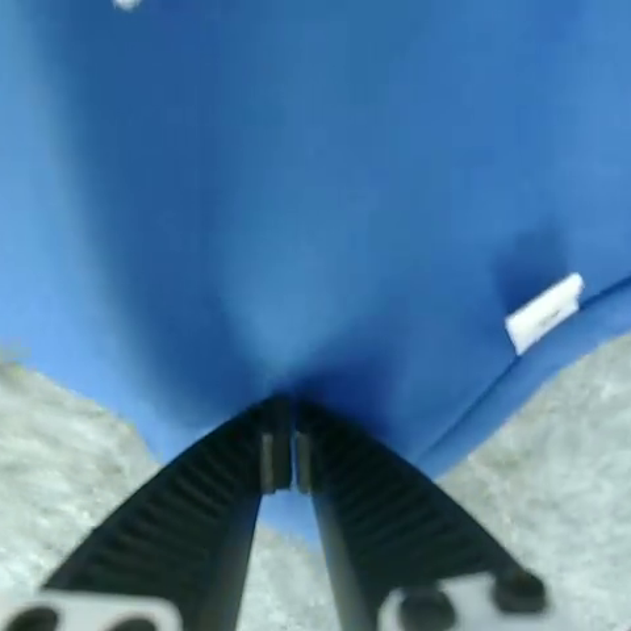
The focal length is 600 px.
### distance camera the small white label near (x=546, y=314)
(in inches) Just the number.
4.9

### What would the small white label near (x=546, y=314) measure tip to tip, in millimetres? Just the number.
19

